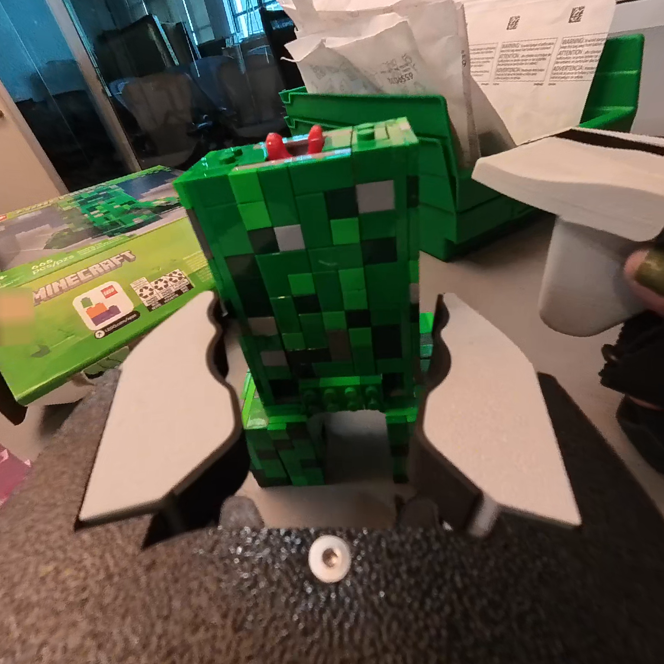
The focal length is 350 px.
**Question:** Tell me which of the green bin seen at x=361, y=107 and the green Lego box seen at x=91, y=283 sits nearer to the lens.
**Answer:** The green Lego box

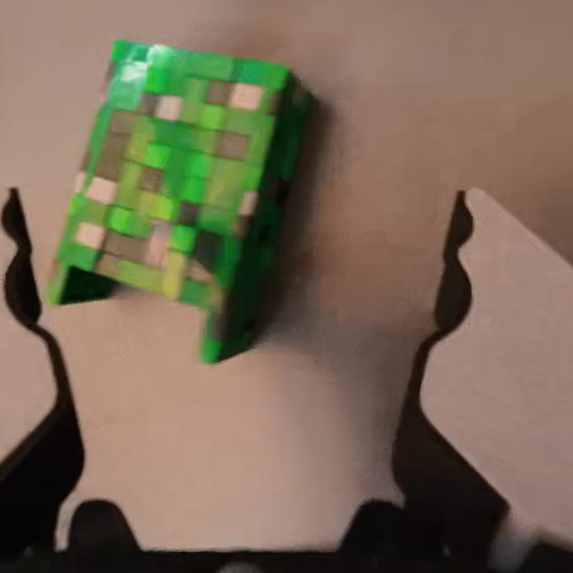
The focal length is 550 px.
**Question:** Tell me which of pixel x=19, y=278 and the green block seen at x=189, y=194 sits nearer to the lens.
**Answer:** Pixel x=19, y=278

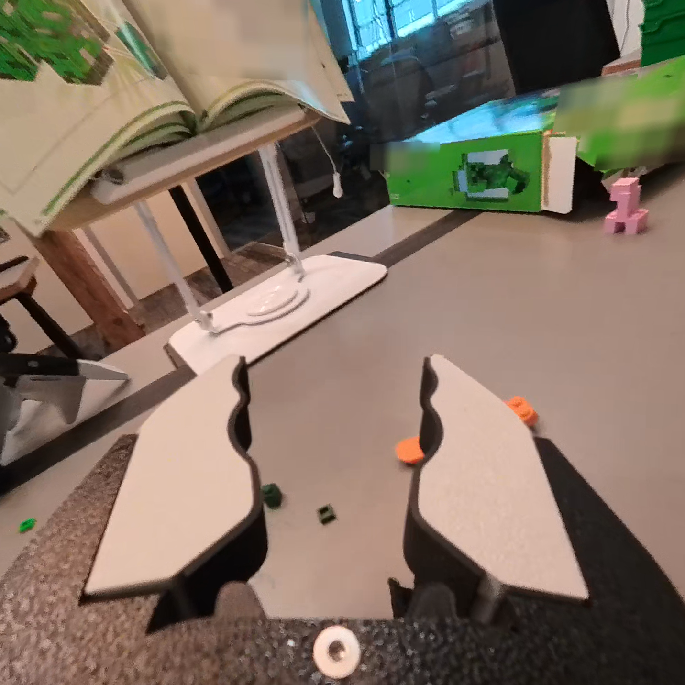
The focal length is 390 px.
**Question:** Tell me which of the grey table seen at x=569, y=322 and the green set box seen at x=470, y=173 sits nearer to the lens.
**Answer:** The grey table

